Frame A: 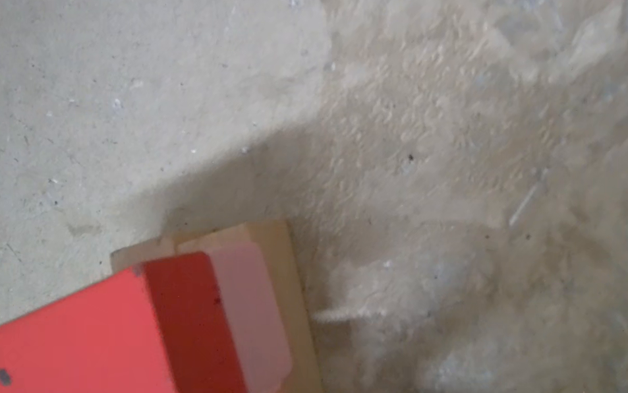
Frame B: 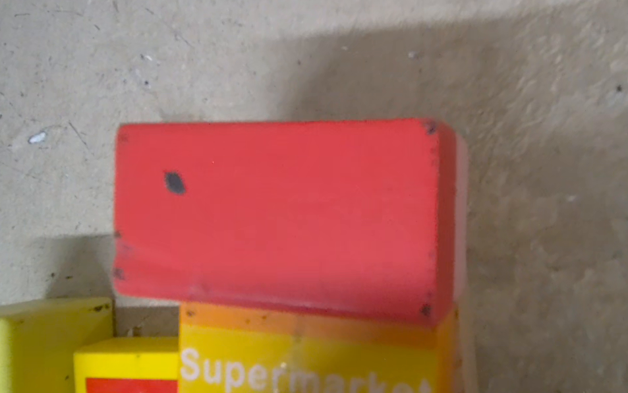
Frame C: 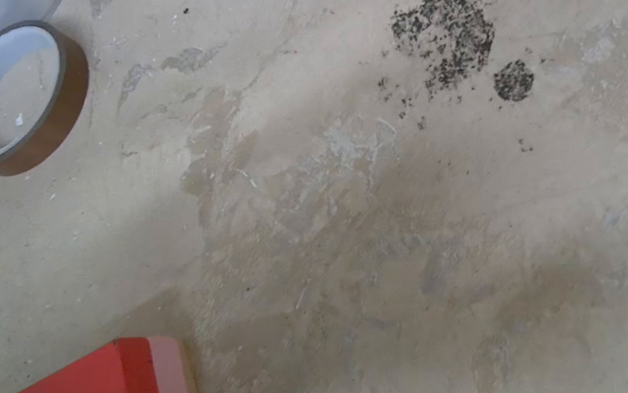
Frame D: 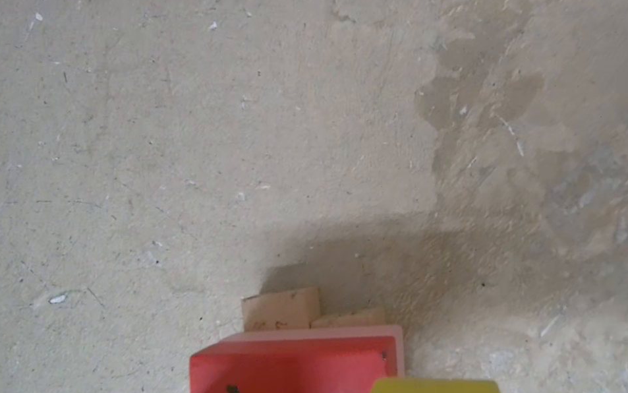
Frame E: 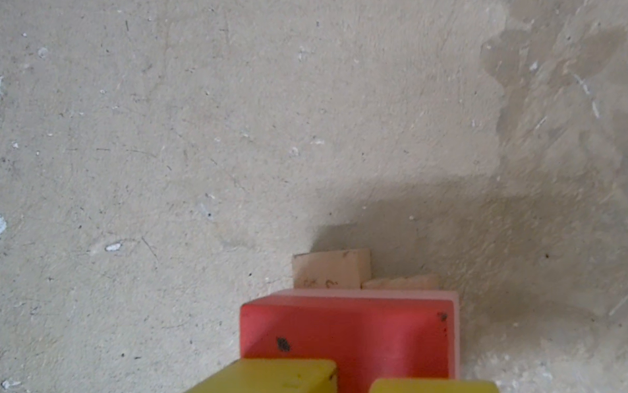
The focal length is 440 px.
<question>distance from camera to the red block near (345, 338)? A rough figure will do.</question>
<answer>about 12cm</answer>
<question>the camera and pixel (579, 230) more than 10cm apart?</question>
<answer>yes</answer>
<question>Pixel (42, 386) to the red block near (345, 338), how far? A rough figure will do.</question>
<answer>about 16cm</answer>
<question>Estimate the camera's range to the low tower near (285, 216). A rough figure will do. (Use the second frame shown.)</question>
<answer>about 7cm</answer>
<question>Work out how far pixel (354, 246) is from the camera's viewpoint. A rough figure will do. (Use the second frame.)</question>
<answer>about 7cm</answer>
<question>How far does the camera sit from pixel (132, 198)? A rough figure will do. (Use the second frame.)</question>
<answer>about 9cm</answer>
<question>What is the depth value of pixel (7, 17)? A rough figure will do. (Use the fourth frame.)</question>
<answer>about 23cm</answer>
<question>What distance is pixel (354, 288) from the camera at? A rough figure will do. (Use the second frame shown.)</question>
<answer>about 7cm</answer>
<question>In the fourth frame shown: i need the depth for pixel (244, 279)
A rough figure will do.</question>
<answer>about 19cm</answer>
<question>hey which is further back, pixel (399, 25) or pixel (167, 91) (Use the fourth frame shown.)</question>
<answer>pixel (167, 91)</answer>
